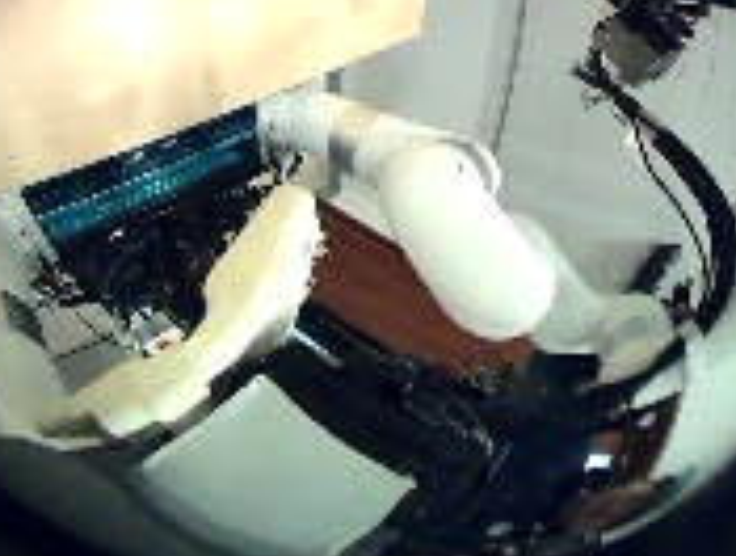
What's the distance from my viewpoint to the spot at (304,52)? No need to be exact. Write numbers in words. -> Thirty-four centimetres.
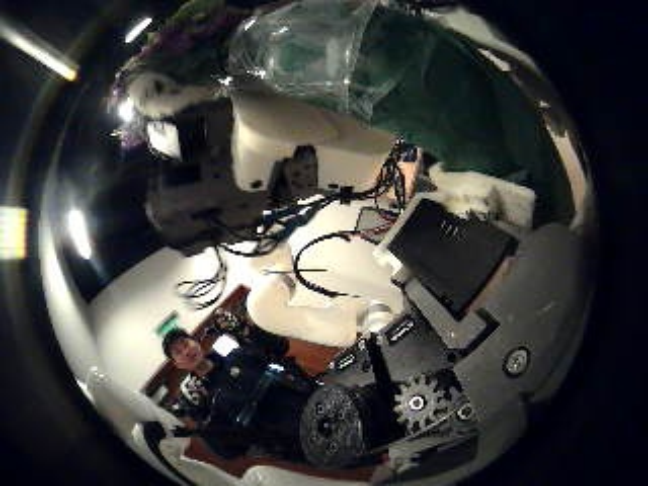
What's the distance from my viewpoint to the spot at (329,282)? No need to be exact. Write numbers in words. -> One hundred ninety centimetres.
